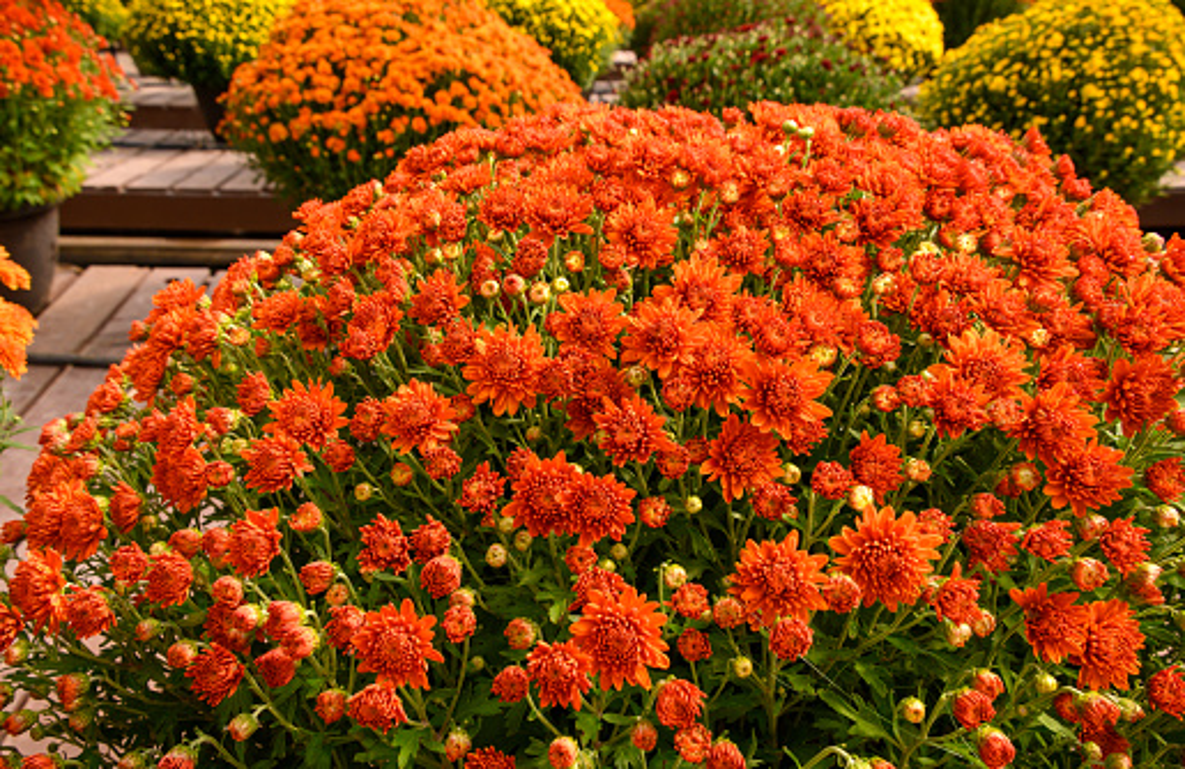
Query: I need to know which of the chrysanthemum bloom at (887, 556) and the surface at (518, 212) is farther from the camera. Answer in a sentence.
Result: I'd go with the surface at (518, 212).
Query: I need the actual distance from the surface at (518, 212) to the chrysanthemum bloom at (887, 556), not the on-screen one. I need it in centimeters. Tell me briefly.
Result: Around 27.5 cm.
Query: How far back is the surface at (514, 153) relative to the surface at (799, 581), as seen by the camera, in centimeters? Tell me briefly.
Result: by 19.0 cm
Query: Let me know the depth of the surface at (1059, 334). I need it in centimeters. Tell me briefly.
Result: 58.8 cm.
